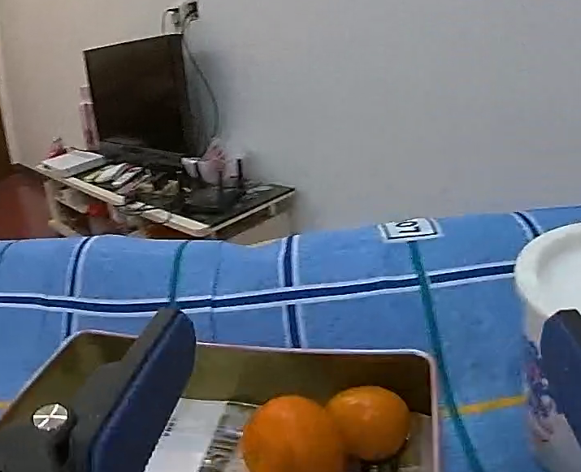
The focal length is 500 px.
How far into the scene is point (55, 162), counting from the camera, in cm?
approx. 223.3 cm
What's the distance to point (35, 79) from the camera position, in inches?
approx. 123.3 in
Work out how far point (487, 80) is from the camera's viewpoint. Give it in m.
approx. 1.065 m
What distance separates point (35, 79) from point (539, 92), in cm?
approx. 332.0 cm
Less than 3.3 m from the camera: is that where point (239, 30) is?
yep
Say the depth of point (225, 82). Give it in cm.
approx. 168.5 cm
